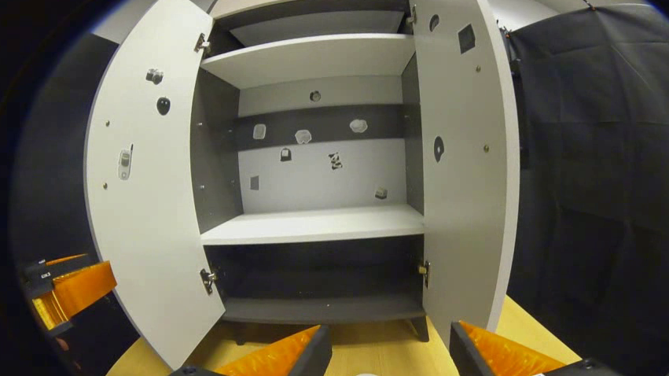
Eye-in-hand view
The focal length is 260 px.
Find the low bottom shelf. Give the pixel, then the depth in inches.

(x=321, y=309), 19 inches

